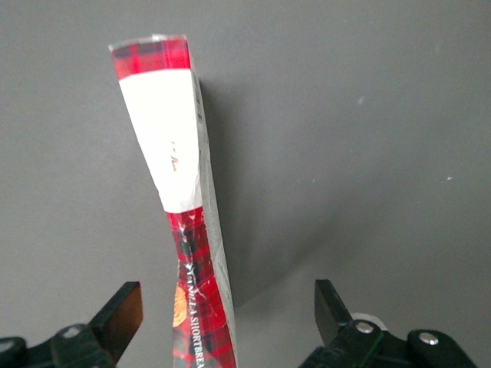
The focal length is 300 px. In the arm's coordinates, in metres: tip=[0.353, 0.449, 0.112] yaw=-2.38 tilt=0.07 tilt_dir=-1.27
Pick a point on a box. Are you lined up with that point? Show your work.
Box: at (180, 168)
Going straight down, the gripper lands at: (229, 233)
Offset right in the image ≈ -0.021 m
Offset up in the image ≈ 0.063 m
Image right, in the arm's axes = (cos(yaw), sin(yaw)) = (cos(-2.38), sin(-2.38)) = (-0.724, -0.690)
Image up, in the arm's axes = (-sin(yaw), cos(yaw)) = (0.690, -0.724)
Move = offset right × image right + offset up × image up = -0.021 × (-0.724, -0.690) + 0.063 × (0.690, -0.724) = (0.059, -0.031) m
Goal = tip + move = (0.353, 0.449) + (0.059, -0.031) = (0.412, 0.418) m
Distance to move = √(0.059² + (-0.031)²) = 0.067 m
Lined up (within 0.02 m)? 0.067 ≥ 0.02, so no
